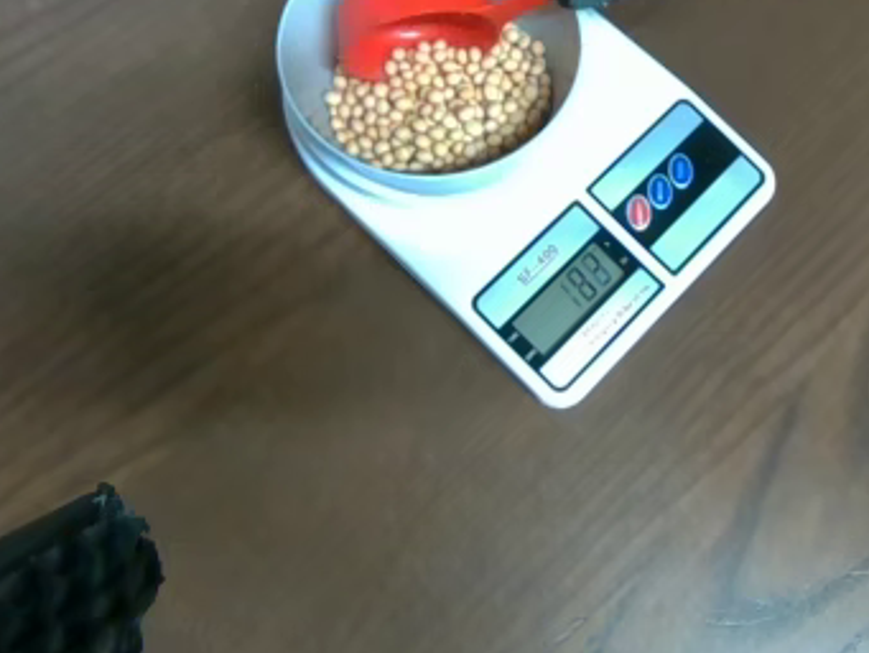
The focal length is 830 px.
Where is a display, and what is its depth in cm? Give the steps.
Location: (589, 274)
Edge pixels: (528, 339), (609, 258)
Apparent size = √((609 - 528)² + (339 - 258)²) = 115 px
Real size ≈ 5.1 cm
Distance = focal length × real size / apparent size = 830 × 5.1 / 115 = 36.8 cm
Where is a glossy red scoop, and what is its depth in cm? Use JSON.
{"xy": [416, 1], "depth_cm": 32.8}
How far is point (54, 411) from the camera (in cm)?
35.2
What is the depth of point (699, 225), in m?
0.38
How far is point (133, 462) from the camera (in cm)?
34.7
